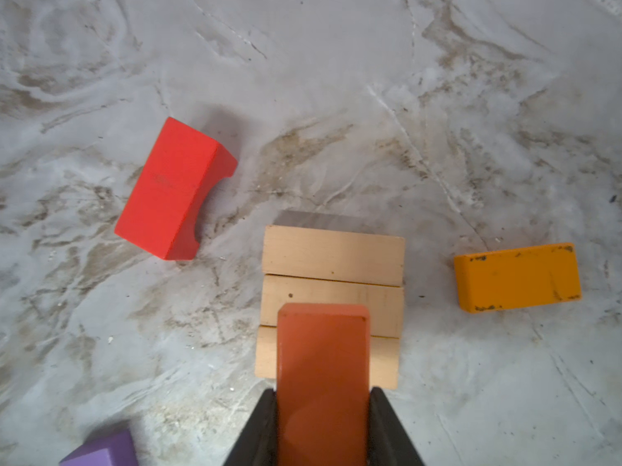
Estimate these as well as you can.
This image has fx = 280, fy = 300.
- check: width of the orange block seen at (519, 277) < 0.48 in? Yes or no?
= no
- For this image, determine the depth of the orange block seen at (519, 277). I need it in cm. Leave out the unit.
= 14.4
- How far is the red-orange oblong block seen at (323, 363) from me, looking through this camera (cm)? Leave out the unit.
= 8.7
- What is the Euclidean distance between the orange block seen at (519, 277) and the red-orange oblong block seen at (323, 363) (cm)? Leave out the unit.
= 11.8
